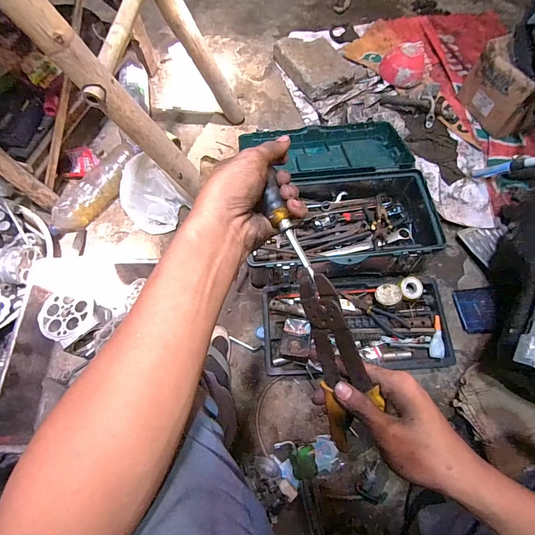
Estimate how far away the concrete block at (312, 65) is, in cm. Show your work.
Edge pixels: (284, 37), (339, 93)
True span: about 27.1 cm
Span in pixels = sqrt((339 - 284)^2 + (93 - 37)^2) = 78 px
Focal length: about 330 px
Depth = focal length * true span / span in pixels = 330 * 27.1 / 78 = 114.7 cm
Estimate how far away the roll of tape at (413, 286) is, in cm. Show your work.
Edge pixels: (411, 276), (411, 300)
True span: about 5.9 cm
Span in pixels = 300 - 276 = 24 px
Depth = focal length * true span / span in pixels = 330 * 5.9 / 24 = 81.1 cm
